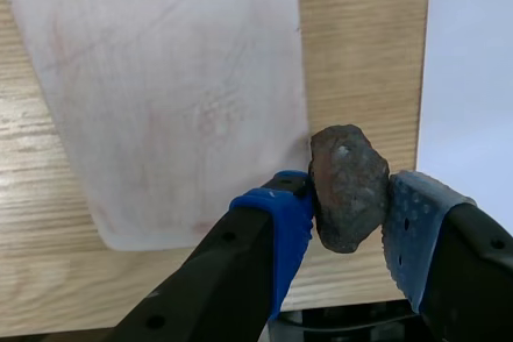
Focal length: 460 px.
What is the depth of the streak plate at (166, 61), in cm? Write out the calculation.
Real size ~ 6.3 cm
Edge pixels: (37, 76), (301, 55)
Apparent size = sqrt((301 - 37)**2 + (76 - 55)**2) = 265 px
Distance = focal length * real size / apparent size = 460 * 6.3 / 265 = 10.9 cm
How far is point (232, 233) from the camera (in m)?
0.107
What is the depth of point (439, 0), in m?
0.114
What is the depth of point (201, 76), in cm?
11.0
